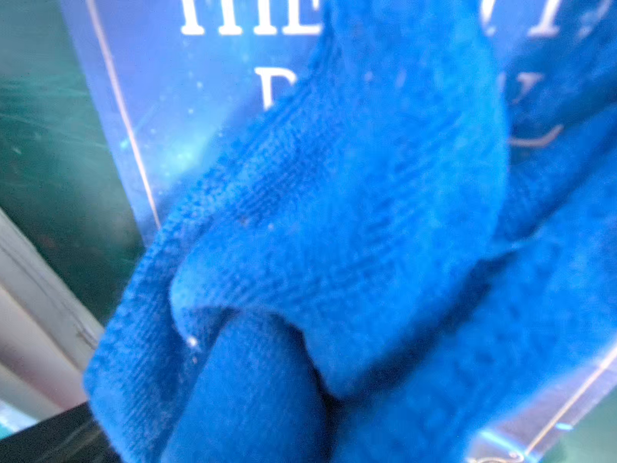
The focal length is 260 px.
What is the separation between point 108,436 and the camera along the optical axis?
70 mm

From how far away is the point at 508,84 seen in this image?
6.2 centimetres

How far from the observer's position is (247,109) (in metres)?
0.07

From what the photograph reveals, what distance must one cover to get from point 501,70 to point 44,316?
0.18m

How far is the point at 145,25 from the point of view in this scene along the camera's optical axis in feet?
0.20

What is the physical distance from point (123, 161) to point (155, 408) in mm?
68

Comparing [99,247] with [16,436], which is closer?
[16,436]

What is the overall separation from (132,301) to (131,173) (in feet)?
0.12

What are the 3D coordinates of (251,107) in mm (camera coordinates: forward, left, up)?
(67, 15, 30)

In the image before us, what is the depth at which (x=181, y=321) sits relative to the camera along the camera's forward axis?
0.232ft

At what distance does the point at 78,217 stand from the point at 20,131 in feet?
0.10

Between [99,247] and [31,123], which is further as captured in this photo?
[99,247]

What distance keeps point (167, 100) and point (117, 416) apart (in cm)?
8.0

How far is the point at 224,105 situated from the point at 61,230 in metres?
0.08

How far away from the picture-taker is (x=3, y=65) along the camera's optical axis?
72 mm

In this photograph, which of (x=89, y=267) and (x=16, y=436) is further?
(x=89, y=267)

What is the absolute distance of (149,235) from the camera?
9.3cm

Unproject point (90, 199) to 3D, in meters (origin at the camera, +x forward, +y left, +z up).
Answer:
(0.090, 0.076, 0.011)

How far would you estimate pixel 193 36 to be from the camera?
62mm

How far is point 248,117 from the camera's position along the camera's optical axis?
0.225 ft

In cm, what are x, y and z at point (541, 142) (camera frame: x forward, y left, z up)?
(6.7, -6.0, 2.2)
